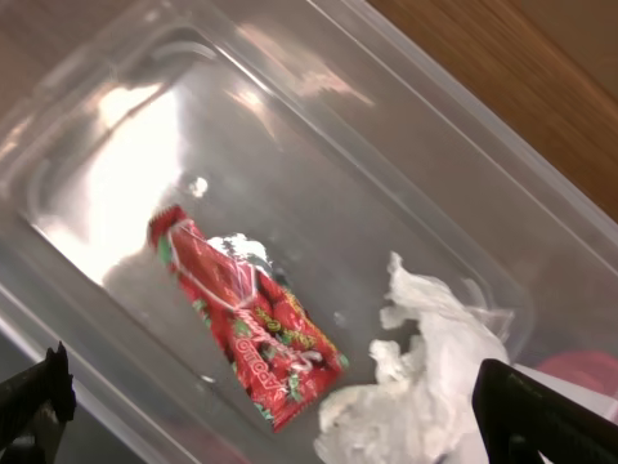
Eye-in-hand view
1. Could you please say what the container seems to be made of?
It seems to be made of clear plastic.
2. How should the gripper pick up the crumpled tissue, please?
Please pinch it gently by a raised fold and lift slowly, since it could tear easily.
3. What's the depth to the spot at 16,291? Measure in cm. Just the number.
22.4
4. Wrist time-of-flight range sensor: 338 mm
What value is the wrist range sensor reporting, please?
338 mm
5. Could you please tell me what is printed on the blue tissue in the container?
The tissue is actually white rather than blue, and no printing is visible on it.
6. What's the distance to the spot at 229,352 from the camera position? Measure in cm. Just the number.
22.9
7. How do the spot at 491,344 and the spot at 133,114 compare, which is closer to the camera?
spot at 491,344
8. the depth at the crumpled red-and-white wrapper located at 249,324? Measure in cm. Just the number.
23.2
